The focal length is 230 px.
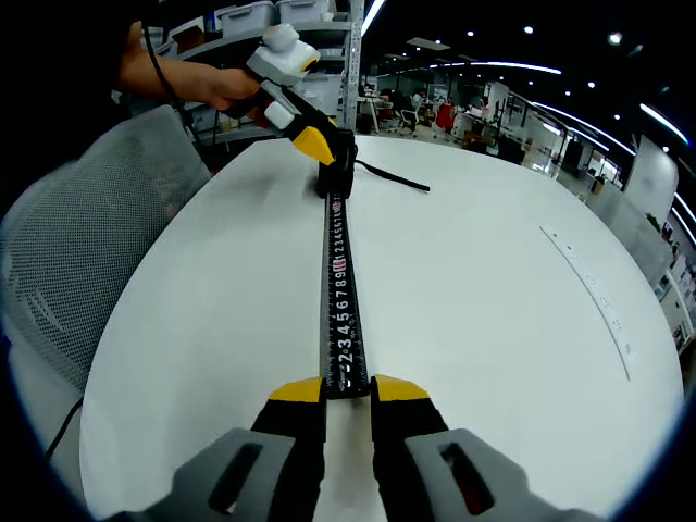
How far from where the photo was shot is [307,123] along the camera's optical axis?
0.661 feet

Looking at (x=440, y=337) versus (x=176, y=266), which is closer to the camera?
(x=440, y=337)

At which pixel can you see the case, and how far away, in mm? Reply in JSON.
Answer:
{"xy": [339, 163], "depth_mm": 264}

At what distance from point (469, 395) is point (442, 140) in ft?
15.92

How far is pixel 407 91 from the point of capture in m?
4.11

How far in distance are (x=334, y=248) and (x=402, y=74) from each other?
233.60 inches

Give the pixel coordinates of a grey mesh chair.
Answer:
(88, 240)

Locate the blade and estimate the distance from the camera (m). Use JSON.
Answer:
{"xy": [339, 295], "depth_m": 0.166}

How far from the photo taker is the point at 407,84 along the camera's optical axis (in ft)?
13.09

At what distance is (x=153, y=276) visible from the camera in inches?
6.97

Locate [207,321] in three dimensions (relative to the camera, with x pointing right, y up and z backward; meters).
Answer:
(-0.114, -0.041, -0.152)

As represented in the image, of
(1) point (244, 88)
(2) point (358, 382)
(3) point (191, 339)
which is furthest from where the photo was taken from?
(1) point (244, 88)

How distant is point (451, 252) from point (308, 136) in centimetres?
19.4

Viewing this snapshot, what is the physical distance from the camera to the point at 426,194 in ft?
1.07

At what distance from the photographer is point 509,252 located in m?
0.24

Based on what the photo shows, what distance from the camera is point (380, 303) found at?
0.18 m

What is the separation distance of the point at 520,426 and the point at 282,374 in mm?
171

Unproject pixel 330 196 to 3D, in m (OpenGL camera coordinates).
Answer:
(-0.027, 0.091, -0.273)

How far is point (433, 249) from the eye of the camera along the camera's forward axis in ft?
0.75

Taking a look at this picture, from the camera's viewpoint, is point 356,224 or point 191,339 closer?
point 191,339
